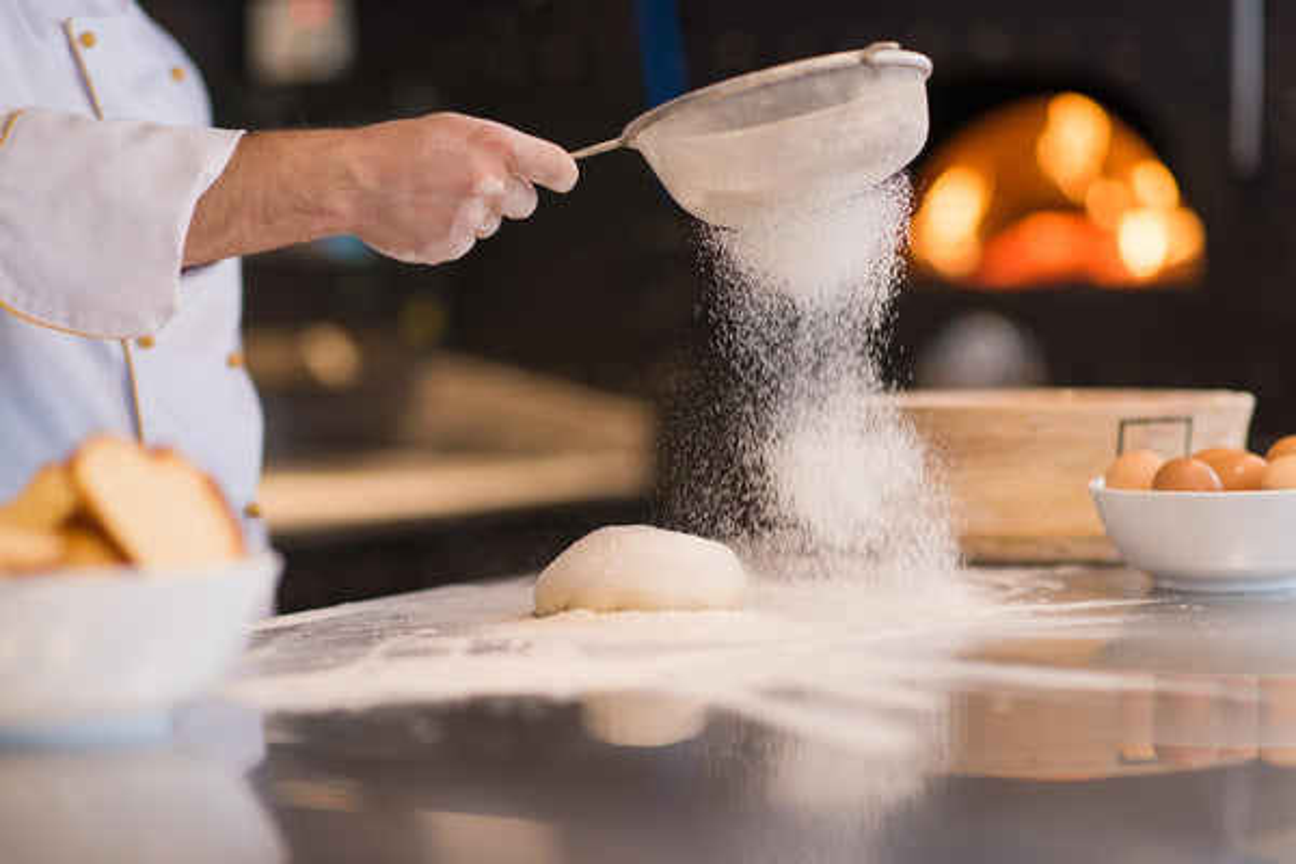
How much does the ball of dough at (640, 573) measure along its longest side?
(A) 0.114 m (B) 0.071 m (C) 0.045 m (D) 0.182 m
(A)
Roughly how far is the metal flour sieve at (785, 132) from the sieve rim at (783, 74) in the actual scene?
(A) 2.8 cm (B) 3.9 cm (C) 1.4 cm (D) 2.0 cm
(B)
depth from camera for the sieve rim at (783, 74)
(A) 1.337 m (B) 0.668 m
(A)
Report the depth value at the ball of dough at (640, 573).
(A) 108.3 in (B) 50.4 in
(B)
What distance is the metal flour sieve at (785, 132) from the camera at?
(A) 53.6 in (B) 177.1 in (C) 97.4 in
(A)
